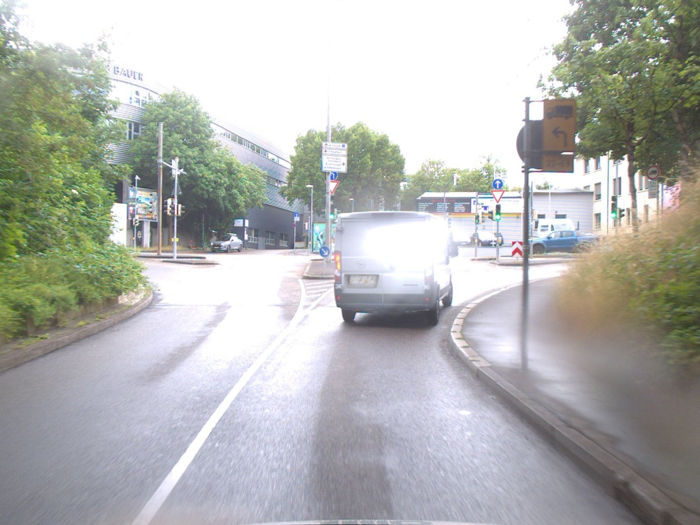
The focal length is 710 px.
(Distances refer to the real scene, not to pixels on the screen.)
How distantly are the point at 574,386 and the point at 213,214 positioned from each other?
2838 inches

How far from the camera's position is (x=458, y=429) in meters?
6.52

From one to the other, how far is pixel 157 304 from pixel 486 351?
1010 centimetres

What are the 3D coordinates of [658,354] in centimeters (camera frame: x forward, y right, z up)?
(784, 340, -96)

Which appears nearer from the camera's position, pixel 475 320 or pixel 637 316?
pixel 637 316

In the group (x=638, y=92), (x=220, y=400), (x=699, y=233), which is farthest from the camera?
(x=638, y=92)

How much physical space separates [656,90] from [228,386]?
13.0 meters

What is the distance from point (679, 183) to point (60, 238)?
12.9 meters

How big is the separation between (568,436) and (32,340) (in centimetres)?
775

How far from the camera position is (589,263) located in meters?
12.9

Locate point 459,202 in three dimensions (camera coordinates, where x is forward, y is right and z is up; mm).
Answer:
(79688, 12288, 6443)

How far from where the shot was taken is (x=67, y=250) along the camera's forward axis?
15418 millimetres

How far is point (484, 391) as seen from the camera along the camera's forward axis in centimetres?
807

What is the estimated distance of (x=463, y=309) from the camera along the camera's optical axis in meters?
15.8

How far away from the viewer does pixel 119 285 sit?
1506 centimetres

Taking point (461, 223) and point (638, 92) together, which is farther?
point (461, 223)

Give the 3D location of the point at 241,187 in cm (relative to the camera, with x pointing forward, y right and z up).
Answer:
(7214, -1113, 736)

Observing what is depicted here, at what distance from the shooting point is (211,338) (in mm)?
12161

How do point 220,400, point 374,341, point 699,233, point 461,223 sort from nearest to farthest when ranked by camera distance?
point 220,400 < point 699,233 < point 374,341 < point 461,223

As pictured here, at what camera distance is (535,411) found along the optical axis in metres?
6.57

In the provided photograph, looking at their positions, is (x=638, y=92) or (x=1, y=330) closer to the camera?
(x=1, y=330)

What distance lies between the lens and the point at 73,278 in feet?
42.4

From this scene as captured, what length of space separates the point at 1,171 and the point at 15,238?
5.01 feet
